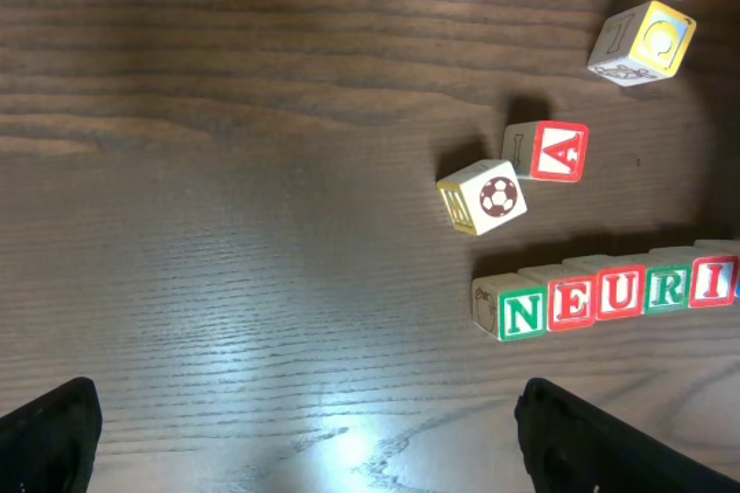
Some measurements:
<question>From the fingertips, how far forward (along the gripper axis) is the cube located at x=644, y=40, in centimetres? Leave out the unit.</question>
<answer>18.1</answer>
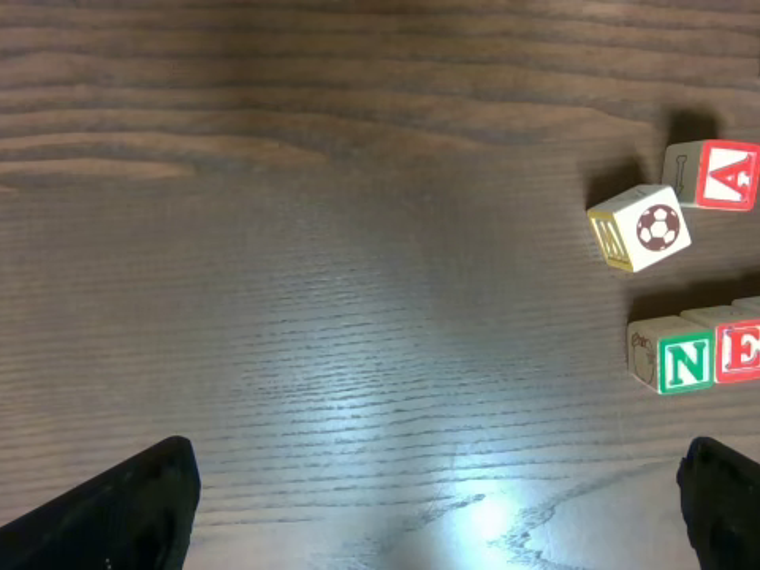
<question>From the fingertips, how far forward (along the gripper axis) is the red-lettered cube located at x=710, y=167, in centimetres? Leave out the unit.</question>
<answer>16.0</answer>
